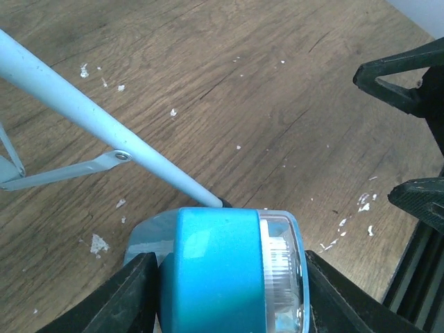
What's the distance from my viewpoint to the teal metronome at (218, 268)?
Options: 7.2 cm | 3.6 cm
7.2 cm
